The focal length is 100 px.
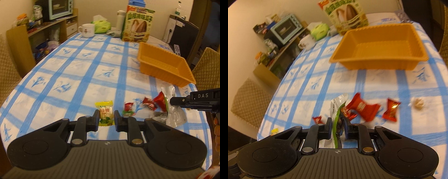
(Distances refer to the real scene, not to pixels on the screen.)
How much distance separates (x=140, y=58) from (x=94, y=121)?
0.32 meters

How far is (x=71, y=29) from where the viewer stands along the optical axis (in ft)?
3.84

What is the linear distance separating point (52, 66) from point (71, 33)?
1070 millimetres

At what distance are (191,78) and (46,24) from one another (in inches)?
47.69

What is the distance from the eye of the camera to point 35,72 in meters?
0.35

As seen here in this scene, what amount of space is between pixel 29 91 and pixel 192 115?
59.4 centimetres

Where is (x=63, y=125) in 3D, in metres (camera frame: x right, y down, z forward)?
(-0.038, 0.033, 0.079)

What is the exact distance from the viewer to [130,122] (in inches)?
3.50

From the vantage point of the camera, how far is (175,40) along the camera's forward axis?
31.95 inches

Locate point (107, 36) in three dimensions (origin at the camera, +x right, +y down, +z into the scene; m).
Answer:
(-0.003, -0.356, 0.657)

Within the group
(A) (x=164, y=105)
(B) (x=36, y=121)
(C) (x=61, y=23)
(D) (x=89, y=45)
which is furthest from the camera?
(C) (x=61, y=23)

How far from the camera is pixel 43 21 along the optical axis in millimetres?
822

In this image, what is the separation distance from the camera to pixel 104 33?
68.5 cm

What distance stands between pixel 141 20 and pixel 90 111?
1.931 ft

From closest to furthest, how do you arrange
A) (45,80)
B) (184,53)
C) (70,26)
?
(45,80) → (184,53) → (70,26)

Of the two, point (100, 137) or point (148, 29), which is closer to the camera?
point (100, 137)

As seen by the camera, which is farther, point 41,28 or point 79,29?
point 41,28

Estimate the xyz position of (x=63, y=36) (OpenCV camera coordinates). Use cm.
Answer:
(-55.5, -64.4, 112.2)

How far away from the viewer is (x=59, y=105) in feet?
0.86

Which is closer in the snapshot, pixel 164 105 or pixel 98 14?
pixel 164 105

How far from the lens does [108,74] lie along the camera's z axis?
0.37 meters

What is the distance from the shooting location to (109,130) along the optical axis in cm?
23.2

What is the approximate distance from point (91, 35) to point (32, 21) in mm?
857
